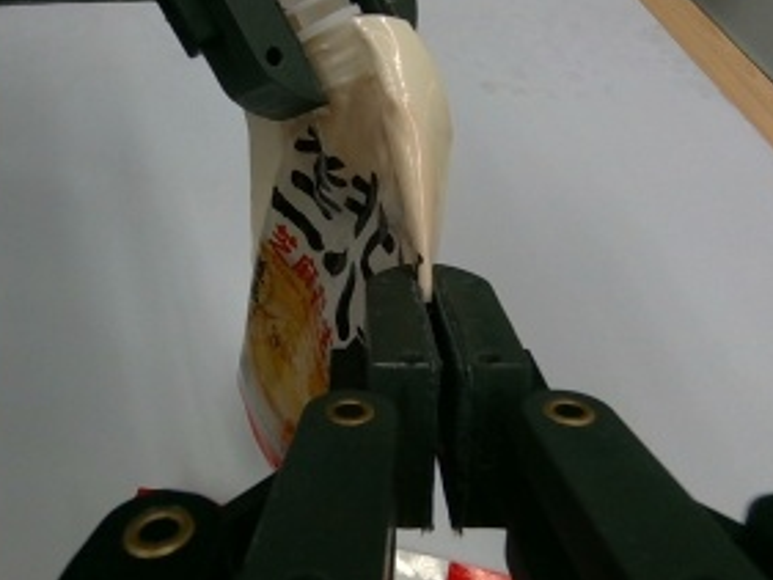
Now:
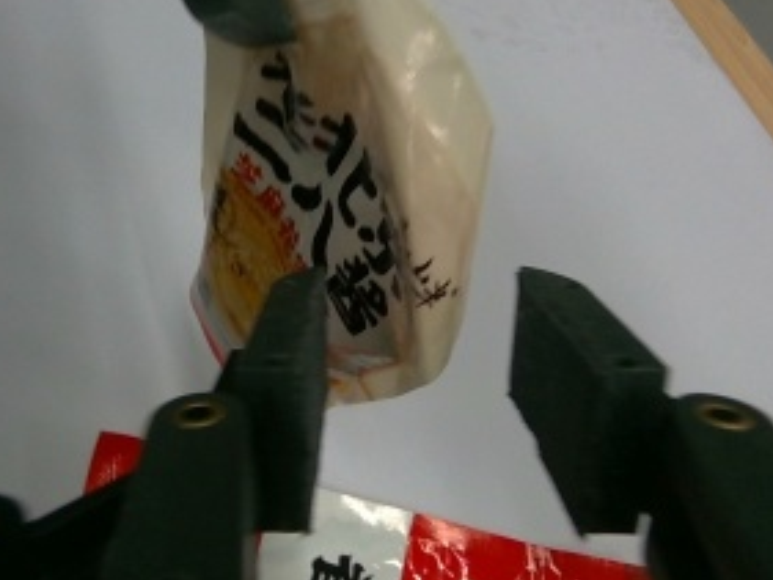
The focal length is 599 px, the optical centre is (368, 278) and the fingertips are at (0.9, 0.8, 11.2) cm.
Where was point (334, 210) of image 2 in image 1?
[357, 271]
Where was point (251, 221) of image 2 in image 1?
[287, 291]
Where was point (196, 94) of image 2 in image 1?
[241, 171]
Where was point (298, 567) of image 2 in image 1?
out of view
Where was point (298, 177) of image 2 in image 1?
[329, 244]
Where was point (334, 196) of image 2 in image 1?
[358, 257]
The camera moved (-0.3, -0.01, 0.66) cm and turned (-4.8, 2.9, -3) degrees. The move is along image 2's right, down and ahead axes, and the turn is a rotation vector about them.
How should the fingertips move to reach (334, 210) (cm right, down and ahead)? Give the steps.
In image 1: (357, 271)
Lens distortion: small
With the camera's turn undone = (357, 271) rotated by (4.8, -2.9, 3) degrees = (328, 219)
Parallax in y = 219 - 210 = 9 px, too small to triangulate
Estimated depth ≈ 10.6 cm
Right of the camera = (x - centre x) · depth / focal length = (334 - 368) · 10.6 / 599 = -0.6 cm
Down from the camera = (y - centre y) · depth / focal length = (210 - 278) · 10.6 / 599 = -1.2 cm
Offset = (right, down, depth) - fingertips = (-0.6, -1.2, 10.6) - (0.9, 0.8, 11.2) = (-1.5, -2.0, -0.6) cm
Would the fingertips close on that exact spot? no
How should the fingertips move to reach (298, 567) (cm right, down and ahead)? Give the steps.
In image 1: out of view, so can't triangulate
Estimated depth ≈ 21.6 cm
Right of the camera = (x - centre x) · depth / focal length = (298 - 368) · 21.6 / 599 = -2.5 cm
Down from the camera = (y - centre y) · depth / focal length = (567 - 278) · 21.6 / 599 = 10.4 cm
Offset = (right, down, depth) - fingertips = (-2.5, 10.4, 21.6) - (0.9, 0.8, 11.2) = (-3.4, 9.6, 10.4) cm
Would the fingertips close on that exact spot? no
